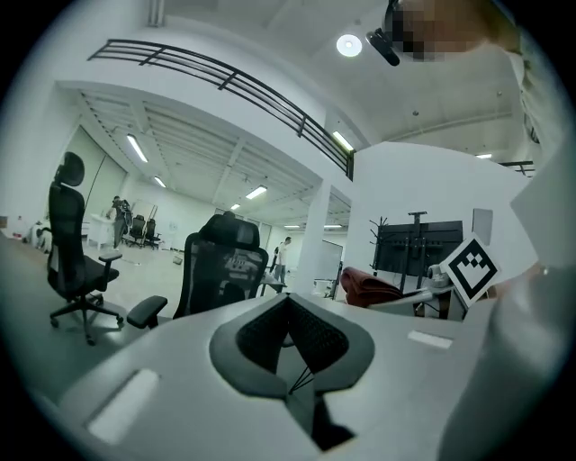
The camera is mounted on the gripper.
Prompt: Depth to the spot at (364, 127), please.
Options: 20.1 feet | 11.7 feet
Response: 11.7 feet

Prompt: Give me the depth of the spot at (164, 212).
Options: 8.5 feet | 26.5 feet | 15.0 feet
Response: 15.0 feet

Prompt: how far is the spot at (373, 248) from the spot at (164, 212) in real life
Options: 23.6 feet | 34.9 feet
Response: 23.6 feet

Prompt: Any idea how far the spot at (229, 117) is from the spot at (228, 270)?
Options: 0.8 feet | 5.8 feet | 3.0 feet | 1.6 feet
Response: 5.8 feet

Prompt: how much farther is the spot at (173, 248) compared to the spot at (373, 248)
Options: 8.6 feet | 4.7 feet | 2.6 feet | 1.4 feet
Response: 8.6 feet

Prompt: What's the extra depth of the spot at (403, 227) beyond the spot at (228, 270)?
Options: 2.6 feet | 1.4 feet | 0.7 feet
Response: 2.6 feet

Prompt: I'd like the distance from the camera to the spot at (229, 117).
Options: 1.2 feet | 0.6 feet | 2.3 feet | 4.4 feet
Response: 4.4 feet

